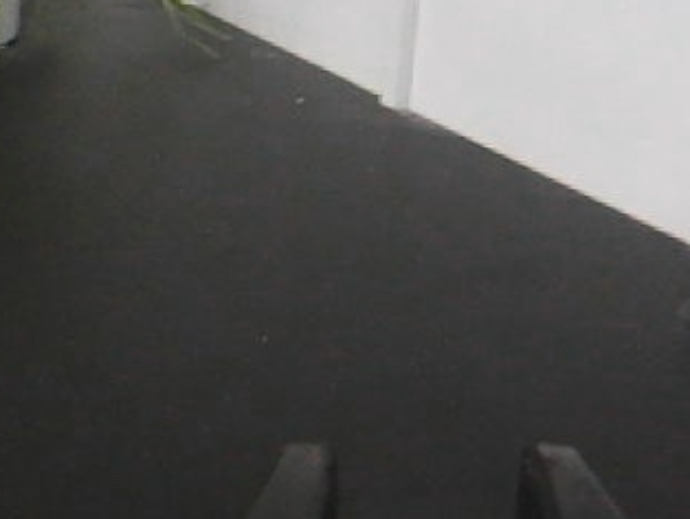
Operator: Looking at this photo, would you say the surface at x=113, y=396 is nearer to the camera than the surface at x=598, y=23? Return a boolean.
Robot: true
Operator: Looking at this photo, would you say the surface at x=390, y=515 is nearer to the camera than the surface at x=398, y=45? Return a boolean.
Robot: true
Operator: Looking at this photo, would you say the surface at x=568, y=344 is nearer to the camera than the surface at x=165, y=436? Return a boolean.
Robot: false
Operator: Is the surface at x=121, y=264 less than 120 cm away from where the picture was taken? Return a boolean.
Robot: true
